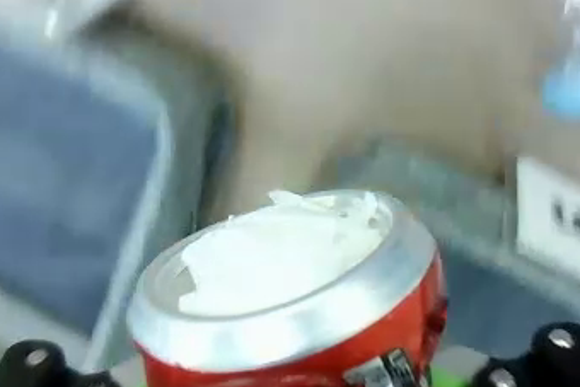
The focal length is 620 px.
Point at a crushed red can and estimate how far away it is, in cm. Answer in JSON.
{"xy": [304, 386], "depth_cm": 9.5}
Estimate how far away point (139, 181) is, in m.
0.34
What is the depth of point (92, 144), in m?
0.34
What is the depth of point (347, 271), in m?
0.10
